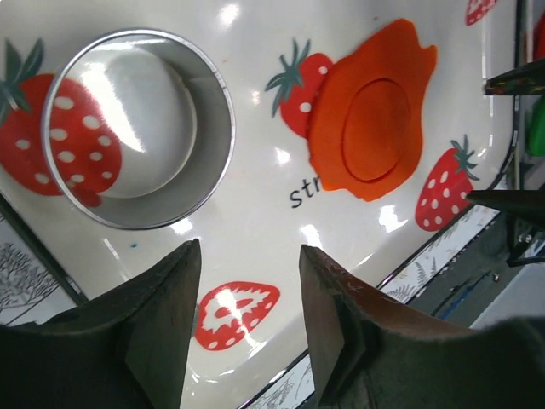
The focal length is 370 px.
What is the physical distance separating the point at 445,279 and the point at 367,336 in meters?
0.35

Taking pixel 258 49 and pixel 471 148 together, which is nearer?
pixel 258 49

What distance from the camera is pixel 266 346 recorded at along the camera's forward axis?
24.8 cm

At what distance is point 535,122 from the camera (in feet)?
1.22

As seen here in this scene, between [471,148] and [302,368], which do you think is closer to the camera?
[302,368]

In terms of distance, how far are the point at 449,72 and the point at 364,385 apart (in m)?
0.27

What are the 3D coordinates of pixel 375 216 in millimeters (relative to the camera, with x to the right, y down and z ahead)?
(76, 9, 274)

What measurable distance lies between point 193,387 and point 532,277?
48.7 centimetres

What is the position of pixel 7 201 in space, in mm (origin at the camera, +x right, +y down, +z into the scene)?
(-107, -1, 141)

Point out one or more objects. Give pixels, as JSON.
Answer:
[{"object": "small metal ring cutter", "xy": [139, 128]}]

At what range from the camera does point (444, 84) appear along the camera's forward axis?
27.5cm

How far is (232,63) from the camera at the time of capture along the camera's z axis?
0.18 metres

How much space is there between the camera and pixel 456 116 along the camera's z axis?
29.6 cm

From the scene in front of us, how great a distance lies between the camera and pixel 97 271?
0.17 meters

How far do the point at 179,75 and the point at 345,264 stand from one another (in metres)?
0.18

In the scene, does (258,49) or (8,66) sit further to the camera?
(258,49)

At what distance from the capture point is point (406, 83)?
24.9 centimetres

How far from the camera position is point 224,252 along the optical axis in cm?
20.6
